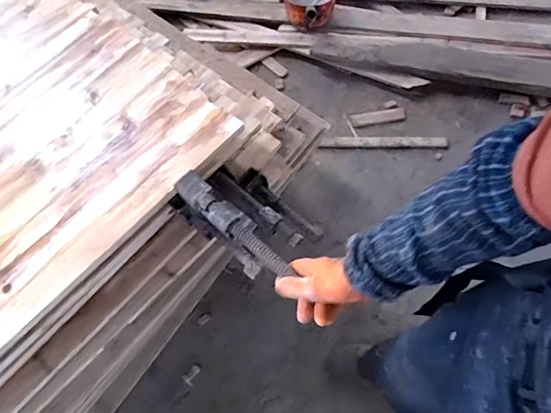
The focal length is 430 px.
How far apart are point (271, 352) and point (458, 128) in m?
1.014

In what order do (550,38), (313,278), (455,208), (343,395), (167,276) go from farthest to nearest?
(550,38)
(343,395)
(167,276)
(313,278)
(455,208)

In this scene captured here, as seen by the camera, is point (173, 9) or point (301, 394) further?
point (173, 9)

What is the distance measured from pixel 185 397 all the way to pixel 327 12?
4.858 ft

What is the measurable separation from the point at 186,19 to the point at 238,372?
57.65 inches

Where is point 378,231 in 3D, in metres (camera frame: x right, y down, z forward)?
(0.121, 0.029, 0.510)

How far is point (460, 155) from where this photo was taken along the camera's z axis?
1527 mm

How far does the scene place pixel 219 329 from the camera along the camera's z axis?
4.494 ft

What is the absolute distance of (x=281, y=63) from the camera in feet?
5.754

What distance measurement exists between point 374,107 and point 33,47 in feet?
3.886

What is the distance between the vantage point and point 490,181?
384mm

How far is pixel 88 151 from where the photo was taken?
73.7 centimetres

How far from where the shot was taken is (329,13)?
5.643 feet

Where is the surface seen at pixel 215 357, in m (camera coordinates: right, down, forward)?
(-0.185, 0.469, 1.343)

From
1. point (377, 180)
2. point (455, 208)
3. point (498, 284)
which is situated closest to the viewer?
point (455, 208)

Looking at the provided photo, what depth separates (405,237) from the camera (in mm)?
478

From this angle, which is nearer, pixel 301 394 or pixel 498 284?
pixel 498 284

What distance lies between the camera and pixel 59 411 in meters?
0.900

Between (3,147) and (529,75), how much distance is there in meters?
1.675

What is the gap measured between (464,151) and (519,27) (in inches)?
25.42

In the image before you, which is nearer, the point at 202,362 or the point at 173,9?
the point at 202,362

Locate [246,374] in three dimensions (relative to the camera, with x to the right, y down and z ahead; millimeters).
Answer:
(-88, 516, 1324)

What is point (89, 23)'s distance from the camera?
2.792 feet
